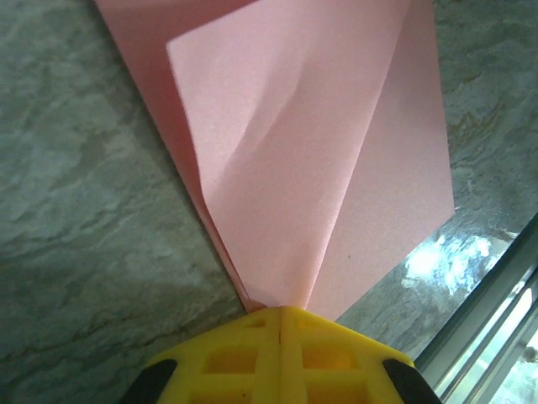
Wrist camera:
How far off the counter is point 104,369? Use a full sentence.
Relative to the counter, the height of point 104,369 is 0 cm.

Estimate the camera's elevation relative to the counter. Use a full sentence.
The lens's height over the counter is 7 cm.

